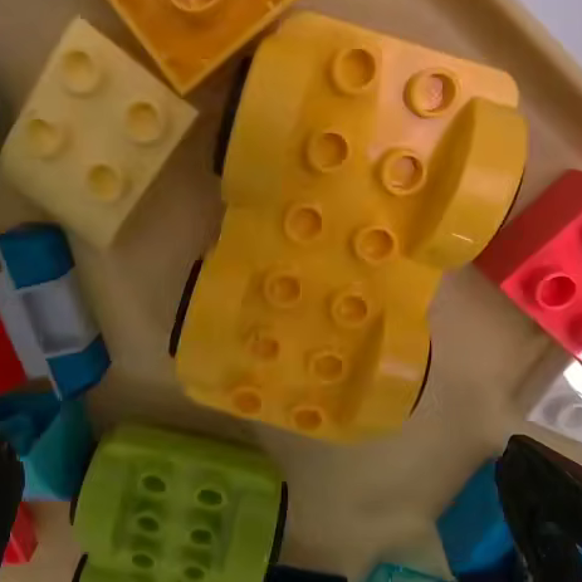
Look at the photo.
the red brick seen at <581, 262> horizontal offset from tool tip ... Right: 72 millimetres.
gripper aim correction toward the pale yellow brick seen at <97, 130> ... Left: 34 millimetres, up: 56 millimetres.
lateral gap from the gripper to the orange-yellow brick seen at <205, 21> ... Left: 10 millimetres.
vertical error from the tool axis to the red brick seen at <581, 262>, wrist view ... Up: 30 millimetres.
